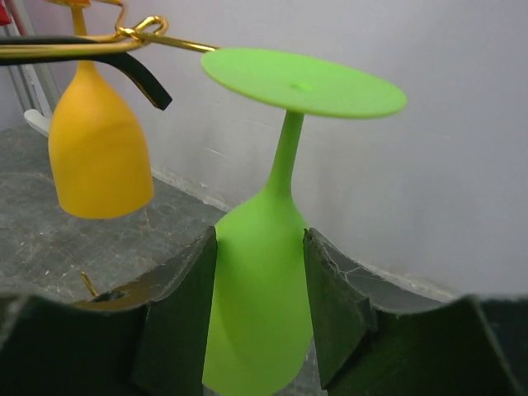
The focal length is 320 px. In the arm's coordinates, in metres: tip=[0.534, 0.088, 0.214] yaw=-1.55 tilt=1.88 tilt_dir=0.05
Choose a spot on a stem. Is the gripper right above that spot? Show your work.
Stem: at (279, 181)
Spot straight below the gripper: (259, 235)
Error right in the image: about 0.005 m
Error up in the image: about 0.006 m
Image right, in the arm's axes = (cos(yaw), sin(yaw)) = (cos(-1.55), sin(-1.55)) = (0.021, -1.000)
Image up, in the arm's axes = (-sin(yaw), cos(yaw)) = (1.000, 0.021)
Move = error right * image right + error up * image up = 0.005 * (0.021, -1.000) + 0.006 * (1.000, 0.021) = (0.006, -0.005) m
Goal = tip + move = (0.534, 0.088) + (0.006, -0.005) = (0.540, 0.083) m
Distance to move = sqrt(0.006^2 + (-0.005)^2) = 0.008 m
Lined up (within 0.02 m)? 0.008 < 0.02, so yes
